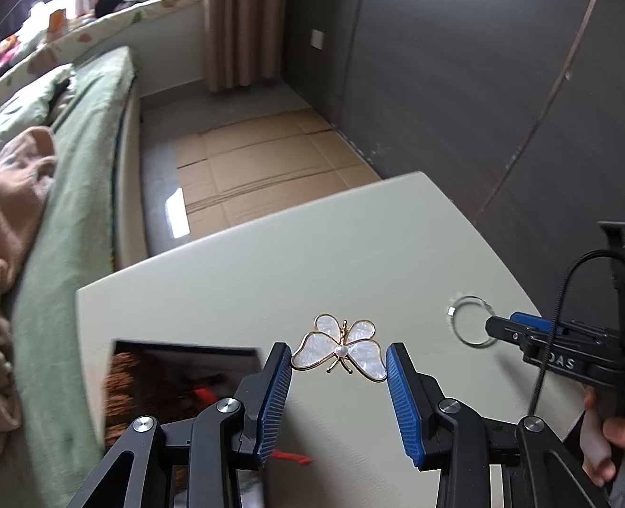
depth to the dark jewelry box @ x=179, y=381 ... 18.6 centimetres.
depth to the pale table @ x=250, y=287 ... 25.2 centimetres.
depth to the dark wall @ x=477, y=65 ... 49.4 centimetres.
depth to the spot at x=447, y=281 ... 26.4 centimetres.
